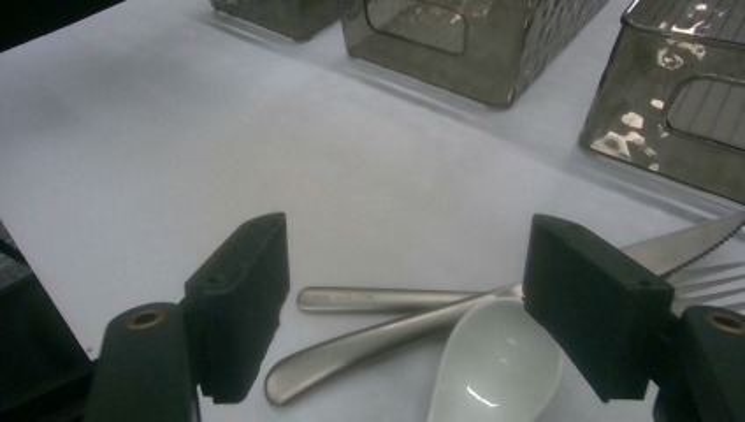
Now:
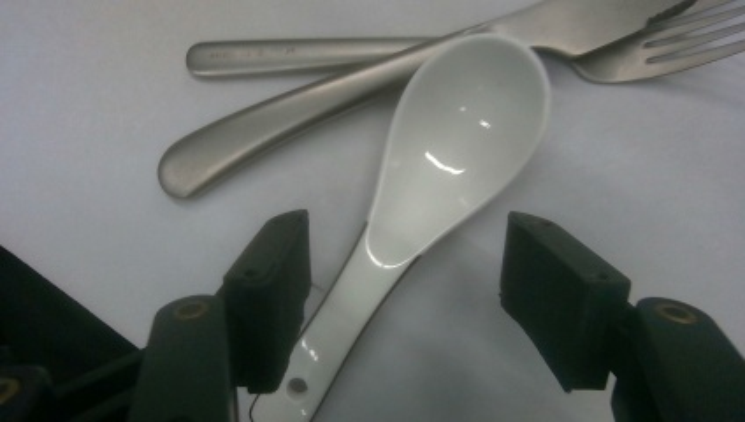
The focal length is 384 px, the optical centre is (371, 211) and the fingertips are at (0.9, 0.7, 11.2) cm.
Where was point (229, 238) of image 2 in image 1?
out of view
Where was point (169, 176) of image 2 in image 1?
[272, 387]
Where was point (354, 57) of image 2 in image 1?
[416, 303]
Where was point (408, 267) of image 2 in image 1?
out of view
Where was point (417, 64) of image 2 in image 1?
[461, 313]
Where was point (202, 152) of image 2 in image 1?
[299, 369]
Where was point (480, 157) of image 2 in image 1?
[510, 394]
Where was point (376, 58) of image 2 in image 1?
[432, 305]
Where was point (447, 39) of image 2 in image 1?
[482, 296]
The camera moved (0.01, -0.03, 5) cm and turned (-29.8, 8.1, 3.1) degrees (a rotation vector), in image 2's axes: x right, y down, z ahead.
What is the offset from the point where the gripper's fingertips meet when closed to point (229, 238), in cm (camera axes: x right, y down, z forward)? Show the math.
In image 1: out of view, so can't triangulate
Estimated depth ≈ 12.5 cm
Right of the camera = (x - centre x) * depth / focal length = (229 - 371) * 12.5 / 384 = -4.6 cm
Down from the camera = (y - centre y) * depth / focal length = (238 - 211) * 12.5 / 384 = 0.9 cm
Offset = (right, down, depth) - fingertips = (-4.6, 0.9, 12.5) - (0.9, 0.7, 11.2) = (-5.5, 0.2, 1.3) cm
Would closing now pinch that exact spot? no
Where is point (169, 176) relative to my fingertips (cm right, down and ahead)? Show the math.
In image 1: (272, 387)
Lens distortion: small
Without the rotation = (272, 387) rotated by (29.8, -8.1, -3.1) degrees = (227, 185)
Parallax in x = 227 - 169 = 58 px
Pixels from centre = 227 - 371 = -144 px
Depth = (focal length * move right - pixels from centre * move ahead) / parallax = (384 * 0.01 - (-144) * 5) / 58 = (3.84 - (-720)) / 58 = 723.84 / 58 = 12.5 cm
Right of the camera = (x - centre x) * depth / focal length = (169 - 371) * 12.5 / 384 = -6.6 cm
Down from the camera = (y - centre y) * depth / focal length = (176 - 211) * 12.5 / 384 = -1.1 cm
Offset = (right, down, depth) - fingertips = (-6.6, -1.1, 12.5) - (0.9, 0.7, 11.2) = (-7.5, -1.8, 1.3) cm
Would closing now pinch that exact spot? no
